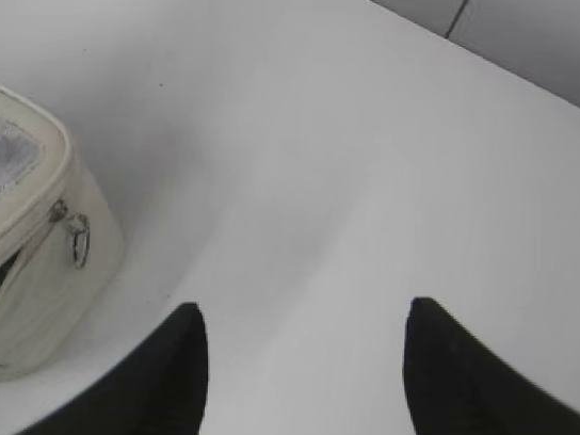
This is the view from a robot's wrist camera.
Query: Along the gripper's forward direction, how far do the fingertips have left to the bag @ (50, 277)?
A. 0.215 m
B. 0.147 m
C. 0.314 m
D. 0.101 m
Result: B. 0.147 m
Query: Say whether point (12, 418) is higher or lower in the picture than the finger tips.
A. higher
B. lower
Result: B. lower
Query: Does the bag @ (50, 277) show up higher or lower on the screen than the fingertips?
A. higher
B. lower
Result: A. higher
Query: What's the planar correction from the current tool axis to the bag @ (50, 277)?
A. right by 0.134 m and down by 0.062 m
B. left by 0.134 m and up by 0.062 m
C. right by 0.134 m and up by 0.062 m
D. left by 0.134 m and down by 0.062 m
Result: D. left by 0.134 m and down by 0.062 m
